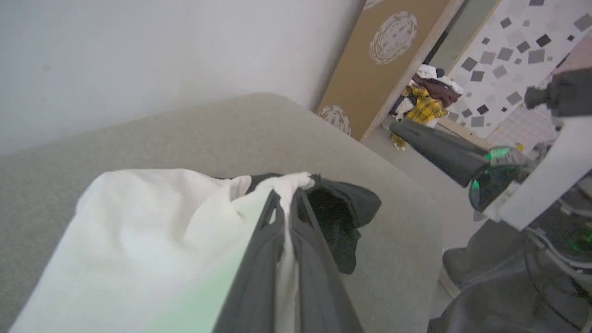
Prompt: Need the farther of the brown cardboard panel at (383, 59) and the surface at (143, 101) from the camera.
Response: the brown cardboard panel at (383, 59)

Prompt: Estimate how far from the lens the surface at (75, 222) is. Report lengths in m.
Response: 0.180 m

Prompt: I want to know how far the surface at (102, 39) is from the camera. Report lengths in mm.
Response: 344 mm

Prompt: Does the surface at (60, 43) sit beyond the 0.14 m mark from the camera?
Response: yes

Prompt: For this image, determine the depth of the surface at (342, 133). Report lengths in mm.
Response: 546 mm

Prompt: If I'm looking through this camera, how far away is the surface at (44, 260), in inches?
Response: 6.6 in

